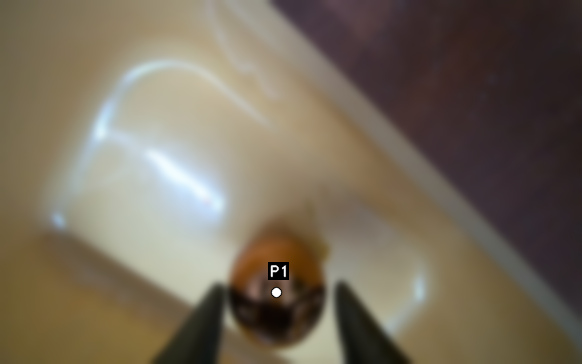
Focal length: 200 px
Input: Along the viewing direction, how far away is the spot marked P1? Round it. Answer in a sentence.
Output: Its depth is about 8 centimeters.
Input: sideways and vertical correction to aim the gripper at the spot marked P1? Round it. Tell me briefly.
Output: Just 0 centimeters to the left and 1 centimeter up.
